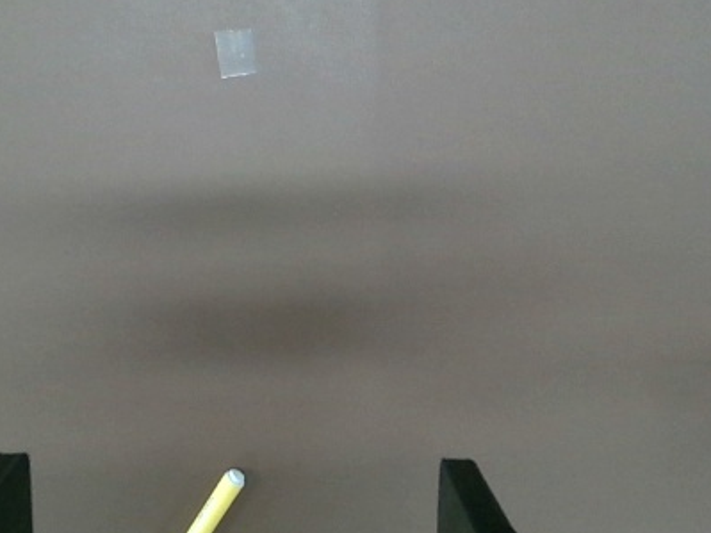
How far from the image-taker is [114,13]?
1.377 ft

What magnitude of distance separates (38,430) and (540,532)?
38.0 cm

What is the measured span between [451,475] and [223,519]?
0.416m

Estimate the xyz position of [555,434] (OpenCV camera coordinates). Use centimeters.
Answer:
(14.3, 12.0, 53.0)

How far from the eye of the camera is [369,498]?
52.8 cm

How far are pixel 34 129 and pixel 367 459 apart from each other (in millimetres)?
330

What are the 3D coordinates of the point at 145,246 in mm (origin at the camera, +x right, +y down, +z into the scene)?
(-144, -13, 461)

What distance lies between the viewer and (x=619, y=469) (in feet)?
1.783

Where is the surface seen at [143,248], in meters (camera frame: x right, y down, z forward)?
(-0.146, -0.012, 0.461)

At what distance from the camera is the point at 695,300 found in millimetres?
515

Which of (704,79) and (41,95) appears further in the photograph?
(704,79)

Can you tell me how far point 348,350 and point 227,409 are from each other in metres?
0.097

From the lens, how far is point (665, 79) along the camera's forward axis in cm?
47.2

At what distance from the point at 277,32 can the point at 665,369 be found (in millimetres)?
363

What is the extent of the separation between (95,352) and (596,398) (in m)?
0.360

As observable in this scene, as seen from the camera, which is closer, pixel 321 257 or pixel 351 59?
pixel 351 59

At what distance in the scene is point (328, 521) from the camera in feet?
1.735

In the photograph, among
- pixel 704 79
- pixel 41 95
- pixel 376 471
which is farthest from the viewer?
pixel 376 471

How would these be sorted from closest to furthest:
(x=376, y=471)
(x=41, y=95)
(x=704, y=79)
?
(x=41, y=95)
(x=704, y=79)
(x=376, y=471)

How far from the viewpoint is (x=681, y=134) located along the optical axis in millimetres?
483

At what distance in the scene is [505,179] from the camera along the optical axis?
1.566ft

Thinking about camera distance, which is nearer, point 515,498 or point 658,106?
point 658,106

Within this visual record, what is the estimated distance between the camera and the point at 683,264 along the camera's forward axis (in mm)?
508
